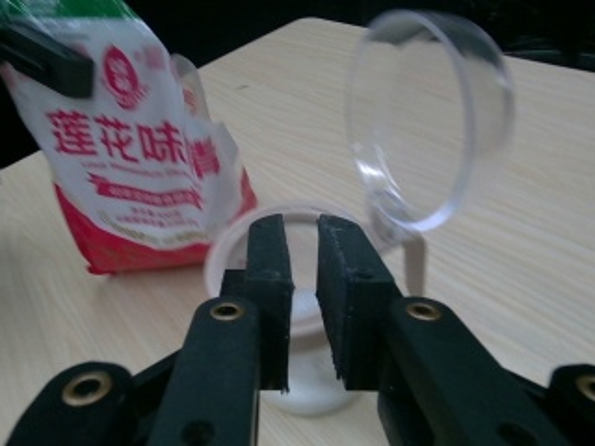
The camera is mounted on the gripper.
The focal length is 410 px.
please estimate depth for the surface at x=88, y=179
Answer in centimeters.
The camera is 22.7cm from the surface at x=88, y=179.
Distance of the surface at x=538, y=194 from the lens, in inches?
About 12.8in from the camera.
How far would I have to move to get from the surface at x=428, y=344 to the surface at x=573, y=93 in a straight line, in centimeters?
Close to 45.1cm.
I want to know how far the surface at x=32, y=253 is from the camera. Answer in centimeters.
Its depth is about 34.7cm.
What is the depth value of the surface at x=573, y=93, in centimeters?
Maybe 41.2cm.
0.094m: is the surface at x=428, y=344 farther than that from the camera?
No.
